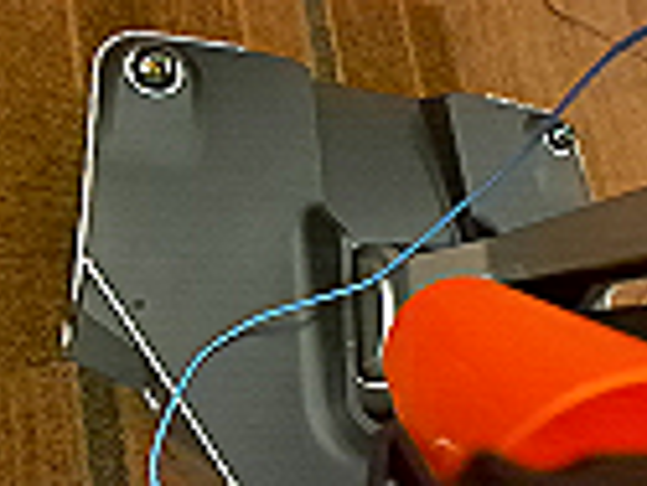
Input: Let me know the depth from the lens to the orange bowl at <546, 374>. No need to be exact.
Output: approx. 11 centimetres
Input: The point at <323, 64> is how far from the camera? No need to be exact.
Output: approx. 88 centimetres
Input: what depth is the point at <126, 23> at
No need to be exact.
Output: approx. 74 centimetres
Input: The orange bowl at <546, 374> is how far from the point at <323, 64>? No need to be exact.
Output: approx. 86 centimetres
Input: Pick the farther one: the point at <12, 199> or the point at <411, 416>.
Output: the point at <12, 199>
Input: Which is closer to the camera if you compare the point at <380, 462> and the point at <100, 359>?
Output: the point at <380, 462>
